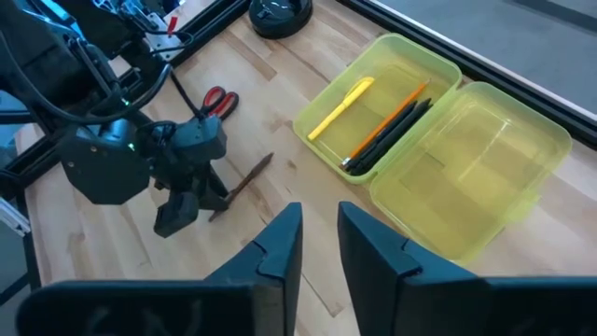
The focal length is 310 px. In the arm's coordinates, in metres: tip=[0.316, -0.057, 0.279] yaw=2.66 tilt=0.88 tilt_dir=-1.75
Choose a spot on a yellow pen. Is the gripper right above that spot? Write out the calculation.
Yellow pen: pixel (342, 107)
Spot straight below the gripper: (389, 288)
Gap right in the image ≈ -0.035 m
Gap up in the image ≈ 0.256 m
Image right, in the arm's axes = (cos(yaw), sin(yaw)) = (cos(2.66), sin(2.66)) = (-0.886, 0.463)
Image up, in the arm's axes = (-sin(yaw), cos(yaw)) = (-0.463, -0.886)
Move = gap right × image right + gap up × image up = -0.035 × (-0.886, 0.463) + 0.256 × (-0.463, -0.886) = (-0.088, -0.243) m
Goal = tip + move = (0.316, -0.057) + (-0.088, -0.243) = (0.228, -0.300) m
Length of the move = √((-0.088)² + (-0.243)²) = 0.258 m
Lined up (within 0.02 m)? 0.258 ≥ 0.02, so no
